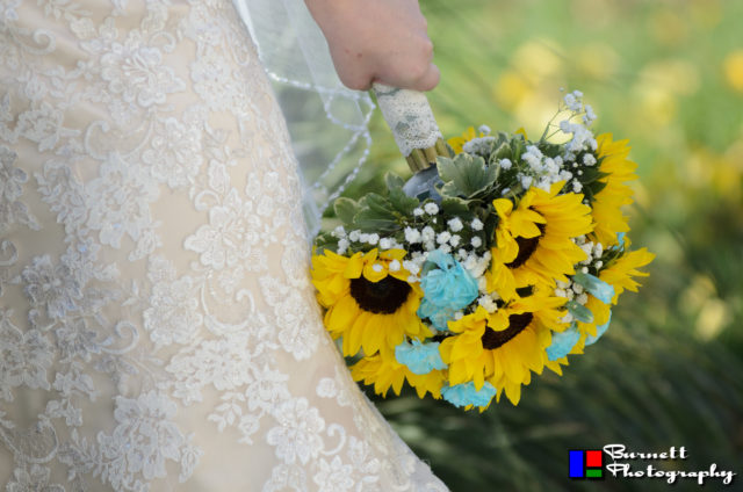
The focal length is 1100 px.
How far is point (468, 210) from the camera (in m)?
0.87
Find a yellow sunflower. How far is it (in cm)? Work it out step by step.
Position in the image: (504, 344)
Opposite edges: (448, 376), (563, 311)
Size in pixels = √((563 − 448)² + (376 − 311)²) = 132 px
Real size ≈ 10.6 cm
Distance = focal length × real size ÷ size in pixels = 1100 × 10.6 ÷ 132 = 88.3 cm
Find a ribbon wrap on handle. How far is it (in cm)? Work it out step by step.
Position in the image: (411, 124)
Opposite edges: (382, 84), (433, 163)
Size in pixels = √((433 − 382)² + (163 − 84)²) = 94 px
Real size ≈ 7.8 cm
Distance = focal length × real size ÷ size in pixels = 1100 × 7.8 ÷ 94 = 91.3 cm
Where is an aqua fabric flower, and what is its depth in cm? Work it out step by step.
Position in the image: (445, 289)
Opposite edges: (440, 328), (448, 254)
Size in pixels = √((448 − 440)² + (328 − 254)²) = 74 px
Real size ≈ 5.8 cm
Distance = focal length × real size ÷ size in pixels = 1100 × 5.8 ÷ 74 = 86.2 cm
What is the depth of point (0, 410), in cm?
82.0
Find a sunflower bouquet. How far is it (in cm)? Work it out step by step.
Position in the image: (484, 263)
Opposite edges: (340, 347), (635, 166)
Size in pixels = √((635 − 340)² + (347 − 166)²) = 346 px
Real size ≈ 27.7 cm
Distance = focal length × real size ÷ size in pixels = 1100 × 27.7 ÷ 346 = 88.1 cm
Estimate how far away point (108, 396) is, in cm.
79.2
